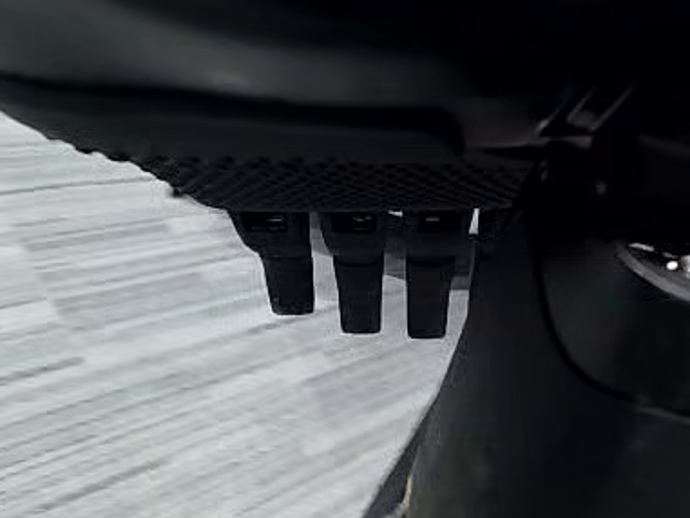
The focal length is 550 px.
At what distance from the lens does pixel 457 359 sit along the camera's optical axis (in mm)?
74

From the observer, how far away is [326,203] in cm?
8.7

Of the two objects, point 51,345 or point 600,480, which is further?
point 51,345

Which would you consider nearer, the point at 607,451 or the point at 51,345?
the point at 607,451

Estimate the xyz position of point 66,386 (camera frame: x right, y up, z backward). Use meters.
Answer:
(-0.292, -0.137, -0.615)

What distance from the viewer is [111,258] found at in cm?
74.0

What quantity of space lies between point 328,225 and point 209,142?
0.065 m

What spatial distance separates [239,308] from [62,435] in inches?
9.66

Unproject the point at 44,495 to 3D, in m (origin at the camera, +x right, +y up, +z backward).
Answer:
(-0.280, -0.223, -0.536)

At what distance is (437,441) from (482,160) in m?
0.039

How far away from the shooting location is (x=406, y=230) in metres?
0.131

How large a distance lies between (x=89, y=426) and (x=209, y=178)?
59.6cm

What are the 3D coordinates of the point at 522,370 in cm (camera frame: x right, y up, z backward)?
(2.0, -1.3, -6.1)

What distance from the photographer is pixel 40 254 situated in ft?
2.355

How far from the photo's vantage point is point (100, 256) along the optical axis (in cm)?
73.9

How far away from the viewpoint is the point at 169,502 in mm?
556

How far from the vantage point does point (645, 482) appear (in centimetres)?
5.6

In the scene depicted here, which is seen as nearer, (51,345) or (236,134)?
(236,134)

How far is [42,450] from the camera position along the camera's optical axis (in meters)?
0.565

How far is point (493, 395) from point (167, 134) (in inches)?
1.86
